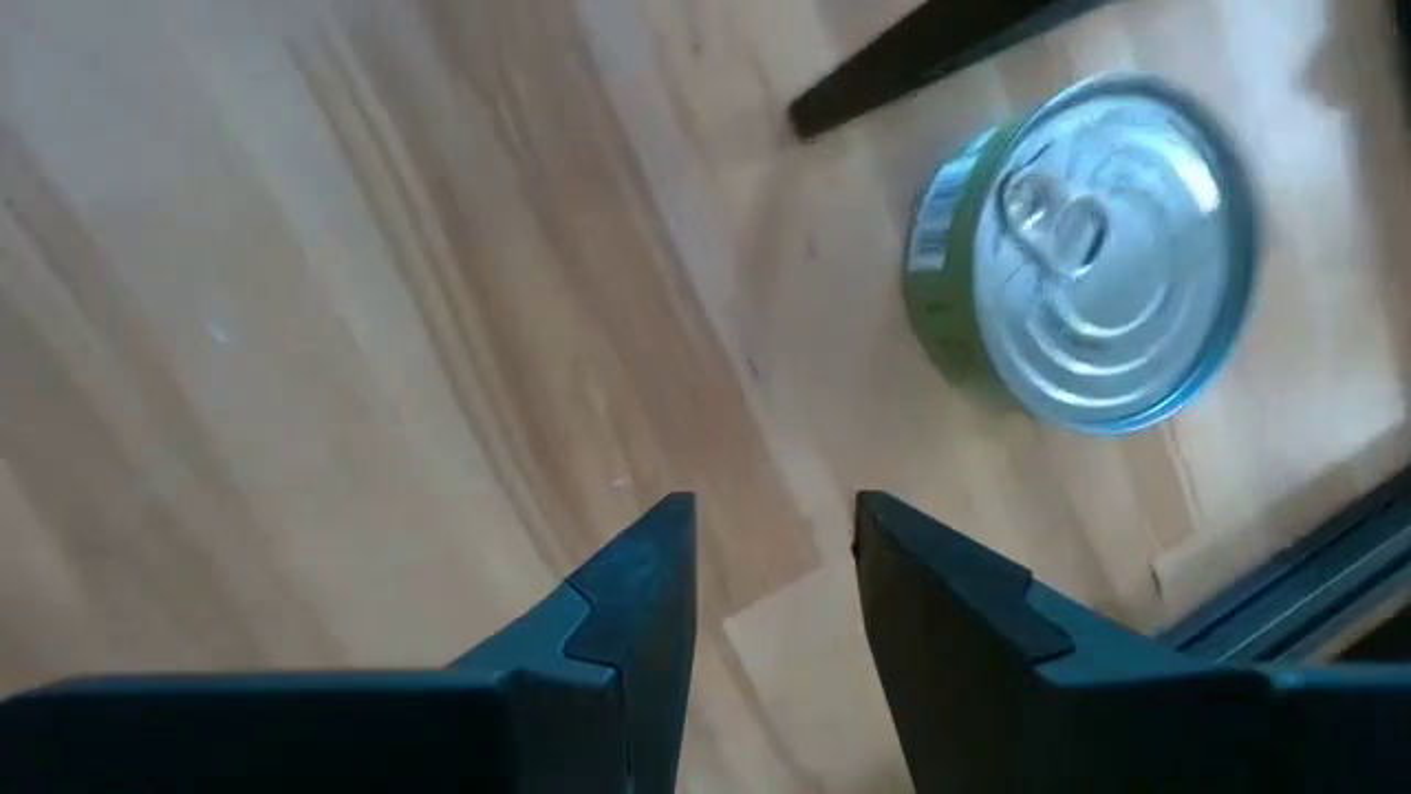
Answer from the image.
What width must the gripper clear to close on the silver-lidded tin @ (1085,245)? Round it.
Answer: Just about 9 centimeters.
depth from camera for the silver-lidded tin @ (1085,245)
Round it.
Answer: About 17 centimeters from the camera.
